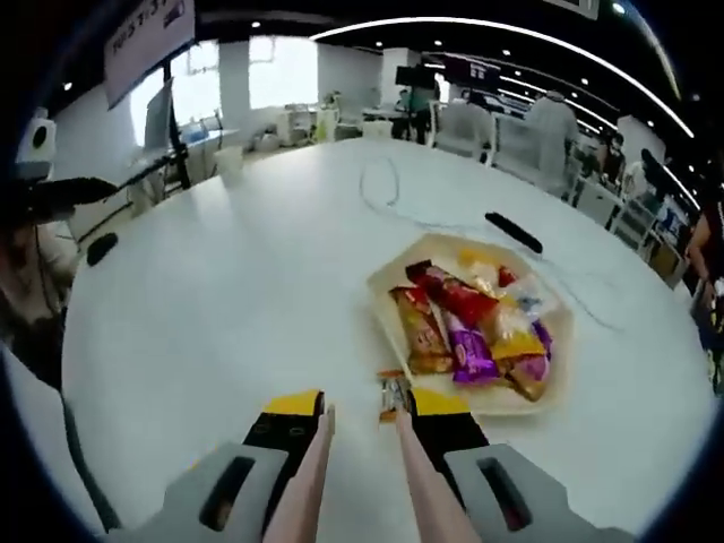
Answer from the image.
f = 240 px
[INFO] estimated depth of the spot at pixel (376, 276) (cm): 20.3
[INFO] estimated depth of the spot at pixel (304, 121) (cm): 346.0
[INFO] estimated depth of the spot at pixel (399, 281) (cm): 22.4
[INFO] estimated depth of the spot at pixel (394, 118) (cm): 310.8
[INFO] estimated depth of the spot at pixel (427, 260) (cm): 24.9
